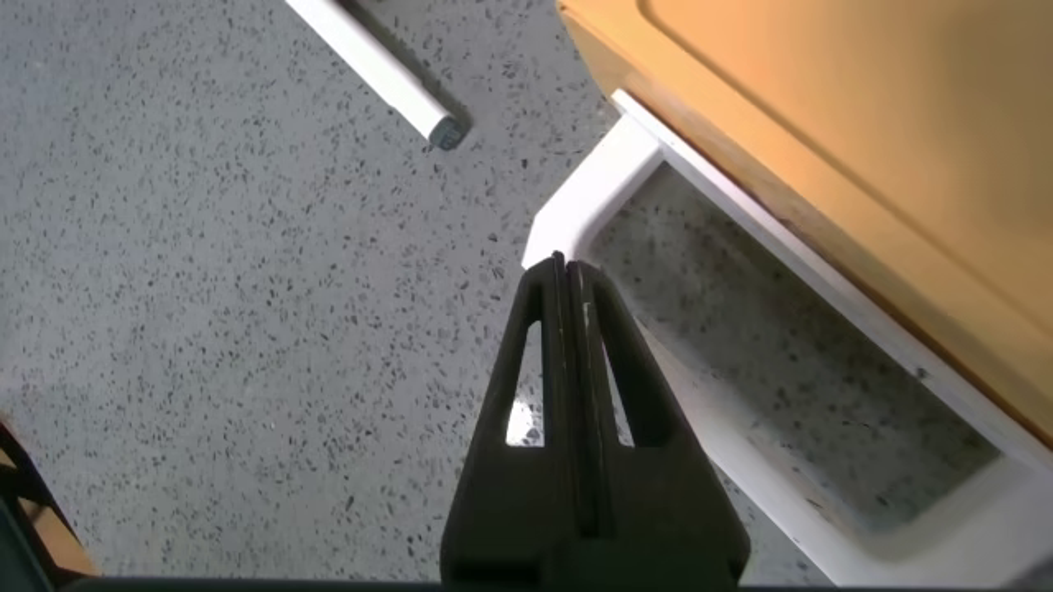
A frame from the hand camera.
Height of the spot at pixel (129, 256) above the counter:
0.0 cm.
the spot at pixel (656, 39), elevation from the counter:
7.9 cm.
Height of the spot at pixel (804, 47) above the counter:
7.5 cm.
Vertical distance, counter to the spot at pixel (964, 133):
7.4 cm.
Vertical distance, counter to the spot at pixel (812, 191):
7.9 cm.
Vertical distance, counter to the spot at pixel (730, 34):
7.6 cm.
